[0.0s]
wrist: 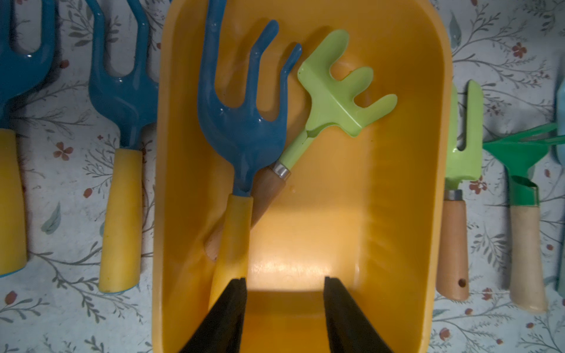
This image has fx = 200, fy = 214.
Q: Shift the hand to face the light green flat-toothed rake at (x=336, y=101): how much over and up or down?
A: I'd say 44 millimetres right and 66 millimetres up.
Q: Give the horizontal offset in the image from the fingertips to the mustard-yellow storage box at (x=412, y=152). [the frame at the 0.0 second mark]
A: Approximately 94 millimetres right.
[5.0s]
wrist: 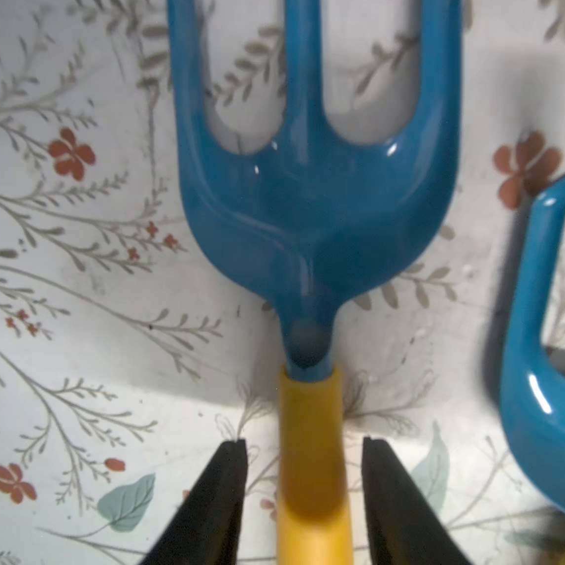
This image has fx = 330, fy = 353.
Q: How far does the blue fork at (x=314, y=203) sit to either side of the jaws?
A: Approximately 4 millimetres right.
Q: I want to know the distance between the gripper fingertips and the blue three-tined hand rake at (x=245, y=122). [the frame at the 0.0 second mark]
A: I estimate 93 millimetres.
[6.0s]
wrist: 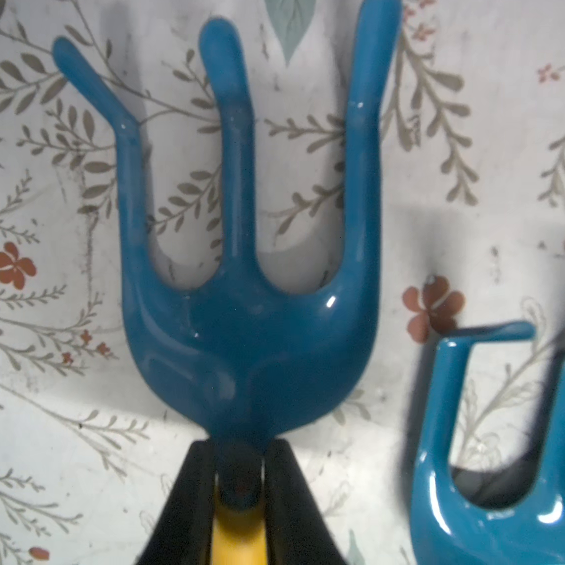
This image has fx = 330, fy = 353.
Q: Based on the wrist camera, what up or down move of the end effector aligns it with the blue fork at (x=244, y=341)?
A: The blue fork at (x=244, y=341) is 27 millimetres up.
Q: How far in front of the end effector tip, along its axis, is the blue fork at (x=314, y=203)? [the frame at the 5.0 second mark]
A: 26 millimetres more.
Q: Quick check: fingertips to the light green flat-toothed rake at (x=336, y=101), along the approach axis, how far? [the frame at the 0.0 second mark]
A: The light green flat-toothed rake at (x=336, y=101): 107 millimetres.
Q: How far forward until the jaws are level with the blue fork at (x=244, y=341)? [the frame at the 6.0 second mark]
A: Around 15 millimetres to go.
